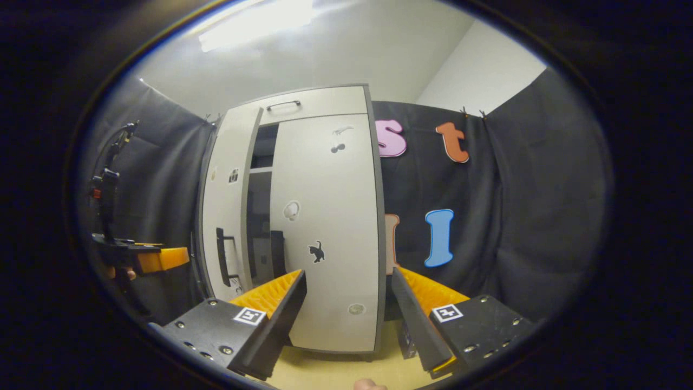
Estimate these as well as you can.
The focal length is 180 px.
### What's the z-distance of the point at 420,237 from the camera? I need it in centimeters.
76.1 cm.

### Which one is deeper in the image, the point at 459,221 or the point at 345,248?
The point at 459,221.

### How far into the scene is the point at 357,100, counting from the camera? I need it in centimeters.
45.8 cm.

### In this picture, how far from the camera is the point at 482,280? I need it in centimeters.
70.2 cm.

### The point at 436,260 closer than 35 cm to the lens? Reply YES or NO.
NO.

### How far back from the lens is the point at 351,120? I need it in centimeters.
43.8 cm.

